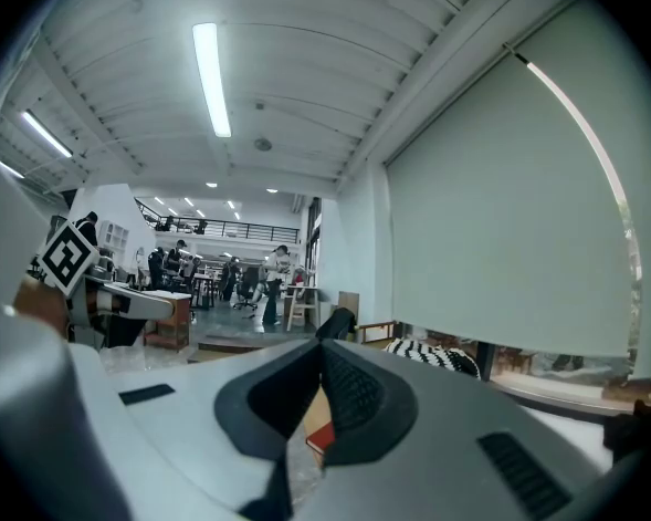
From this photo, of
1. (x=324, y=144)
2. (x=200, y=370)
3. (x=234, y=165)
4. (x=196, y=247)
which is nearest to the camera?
(x=200, y=370)

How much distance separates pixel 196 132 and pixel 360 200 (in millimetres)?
2379

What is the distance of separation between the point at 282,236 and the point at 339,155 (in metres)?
2.634

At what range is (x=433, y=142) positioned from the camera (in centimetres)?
112.0

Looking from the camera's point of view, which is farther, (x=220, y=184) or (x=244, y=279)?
(x=244, y=279)

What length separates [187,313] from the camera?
1965 millimetres

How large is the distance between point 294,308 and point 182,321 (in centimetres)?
171.6

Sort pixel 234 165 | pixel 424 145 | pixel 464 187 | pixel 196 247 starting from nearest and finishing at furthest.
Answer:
pixel 464 187 → pixel 424 145 → pixel 234 165 → pixel 196 247

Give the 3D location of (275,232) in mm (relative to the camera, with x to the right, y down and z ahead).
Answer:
(-1295, -717, 4219)

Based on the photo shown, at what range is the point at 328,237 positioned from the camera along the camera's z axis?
322.6cm

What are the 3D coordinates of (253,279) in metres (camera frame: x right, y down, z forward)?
(-1.783, 0.473, 3.963)

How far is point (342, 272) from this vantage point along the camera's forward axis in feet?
8.001

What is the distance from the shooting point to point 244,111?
137.1cm

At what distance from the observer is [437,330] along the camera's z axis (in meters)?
1.071

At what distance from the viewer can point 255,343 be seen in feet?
6.846

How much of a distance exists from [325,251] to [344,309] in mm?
1868

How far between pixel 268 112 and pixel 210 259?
13.025ft

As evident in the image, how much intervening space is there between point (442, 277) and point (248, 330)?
278.0 centimetres

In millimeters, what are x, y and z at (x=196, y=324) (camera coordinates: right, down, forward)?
(-2195, 1104, 2343)

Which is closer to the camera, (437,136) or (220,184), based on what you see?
(437,136)

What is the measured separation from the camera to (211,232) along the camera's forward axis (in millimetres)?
3943

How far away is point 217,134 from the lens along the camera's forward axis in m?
1.333

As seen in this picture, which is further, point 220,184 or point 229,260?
point 229,260
